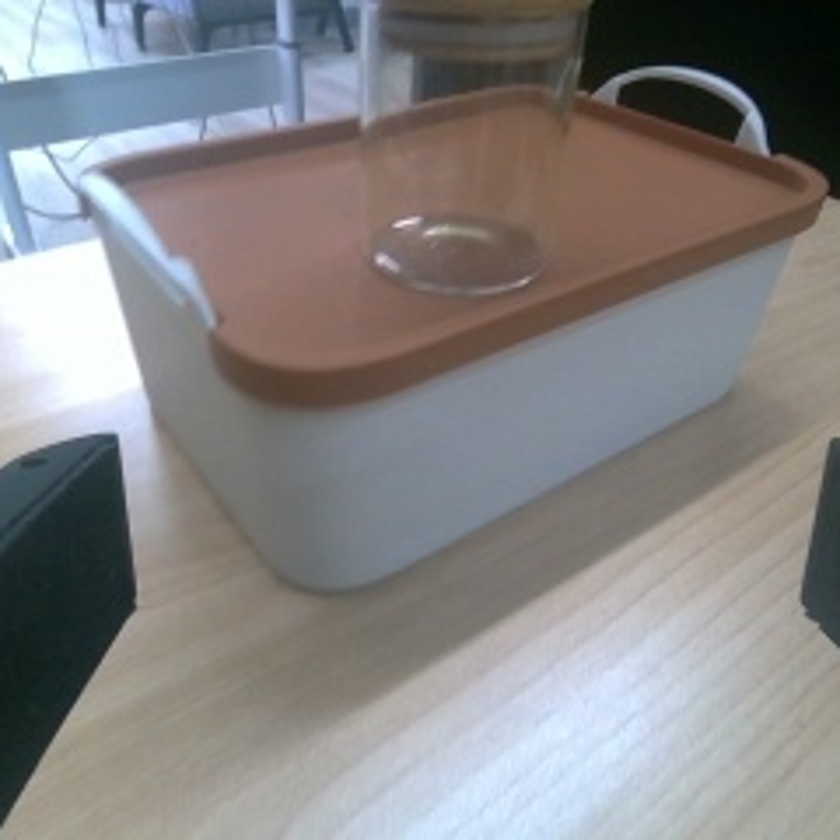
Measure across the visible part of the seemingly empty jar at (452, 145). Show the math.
Physical size: about 6.0 cm
Edge pixels: (361, 141), (564, 150)
Size in pixels = sqrt((564 - 361)^2 + (150 - 141)^2) = 203 px
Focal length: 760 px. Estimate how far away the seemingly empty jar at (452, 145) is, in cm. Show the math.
Depth = focal length * physical size / size in pixels = 760 * 6.0 / 203 = 22.5 cm
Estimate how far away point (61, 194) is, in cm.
206.3
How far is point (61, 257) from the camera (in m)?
0.447
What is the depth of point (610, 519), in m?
0.284
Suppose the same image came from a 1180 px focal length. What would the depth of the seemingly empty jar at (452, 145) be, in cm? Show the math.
Depth = focal length * physical size / size in pixels = 1180 * 6.0 / 203 = 34.9 cm
